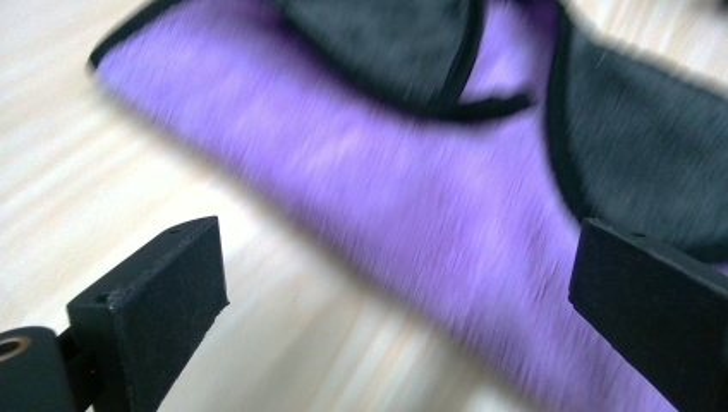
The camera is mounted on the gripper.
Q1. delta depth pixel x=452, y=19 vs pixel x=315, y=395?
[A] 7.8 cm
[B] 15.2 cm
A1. [A] 7.8 cm

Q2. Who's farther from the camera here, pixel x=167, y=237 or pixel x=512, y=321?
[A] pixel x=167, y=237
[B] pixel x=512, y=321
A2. [B] pixel x=512, y=321

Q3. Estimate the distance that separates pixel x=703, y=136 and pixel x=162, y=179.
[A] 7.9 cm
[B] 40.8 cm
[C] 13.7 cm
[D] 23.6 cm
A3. [D] 23.6 cm

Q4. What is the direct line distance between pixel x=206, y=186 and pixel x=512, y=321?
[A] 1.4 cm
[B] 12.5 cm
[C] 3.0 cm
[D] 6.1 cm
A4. [B] 12.5 cm

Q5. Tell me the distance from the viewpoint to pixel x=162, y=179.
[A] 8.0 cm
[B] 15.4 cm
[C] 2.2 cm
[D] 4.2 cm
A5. [B] 15.4 cm

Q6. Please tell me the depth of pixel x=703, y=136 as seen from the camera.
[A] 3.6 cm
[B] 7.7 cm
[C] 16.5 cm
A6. [C] 16.5 cm

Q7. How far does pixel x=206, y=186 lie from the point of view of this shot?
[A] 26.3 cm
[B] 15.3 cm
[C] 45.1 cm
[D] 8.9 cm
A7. [B] 15.3 cm

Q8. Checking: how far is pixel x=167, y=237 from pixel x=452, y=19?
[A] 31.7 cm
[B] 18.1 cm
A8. [B] 18.1 cm

